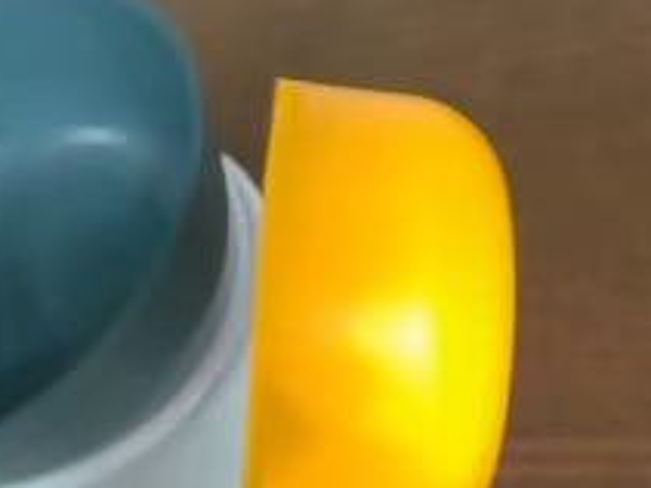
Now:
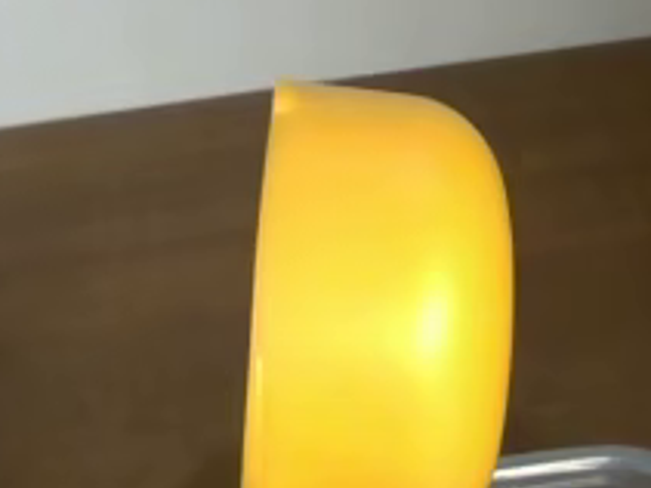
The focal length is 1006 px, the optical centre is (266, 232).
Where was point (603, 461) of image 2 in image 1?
out of view
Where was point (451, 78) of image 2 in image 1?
out of view
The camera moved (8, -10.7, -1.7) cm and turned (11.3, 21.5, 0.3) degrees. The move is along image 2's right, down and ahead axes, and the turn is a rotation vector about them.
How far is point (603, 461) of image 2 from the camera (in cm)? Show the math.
In image 1: out of view, so can't triangulate
Depth ≈ 32.7 cm
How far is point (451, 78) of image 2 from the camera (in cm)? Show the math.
In image 1: out of view, so can't triangulate
Depth ≈ 57.4 cm
